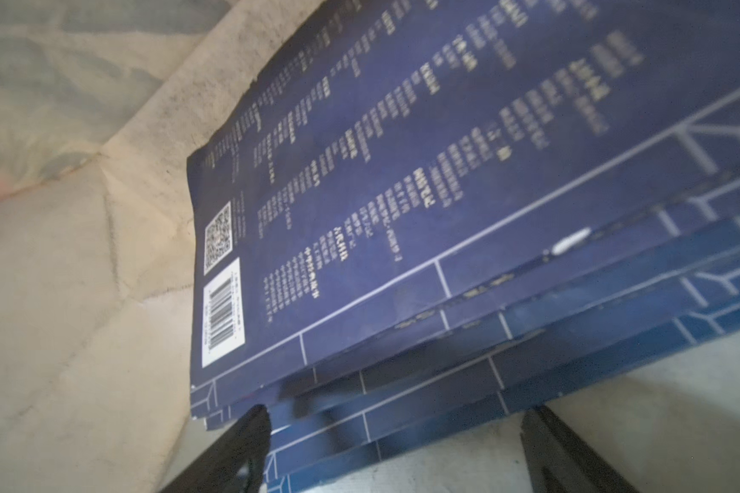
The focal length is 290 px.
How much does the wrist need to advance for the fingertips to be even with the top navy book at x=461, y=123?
~0.9 inches

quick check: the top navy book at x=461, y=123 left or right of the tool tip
right

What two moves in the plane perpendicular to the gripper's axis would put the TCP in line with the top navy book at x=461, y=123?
right 0.7 inches / up 3.2 inches

